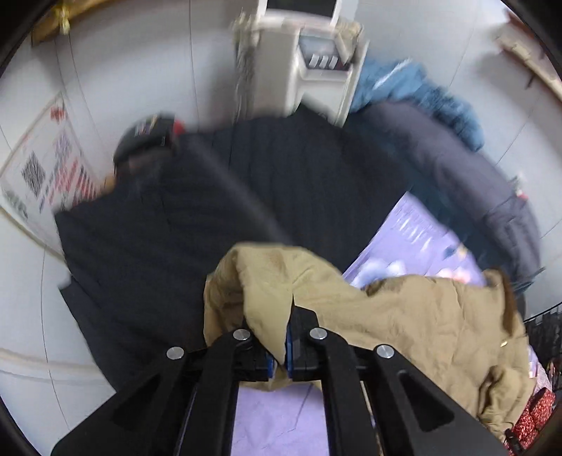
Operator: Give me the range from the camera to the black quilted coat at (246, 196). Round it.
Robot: Its depth is about 22 centimetres.
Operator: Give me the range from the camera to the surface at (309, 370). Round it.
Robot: Its depth is about 6 centimetres.
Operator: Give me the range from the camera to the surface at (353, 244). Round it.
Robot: Its depth is about 25 centimetres.
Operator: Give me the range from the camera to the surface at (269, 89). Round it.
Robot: Its depth is about 63 centimetres.
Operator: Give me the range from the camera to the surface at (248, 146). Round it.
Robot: Its depth is about 25 centimetres.
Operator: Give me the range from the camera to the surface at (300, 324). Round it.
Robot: Its depth is about 9 centimetres.
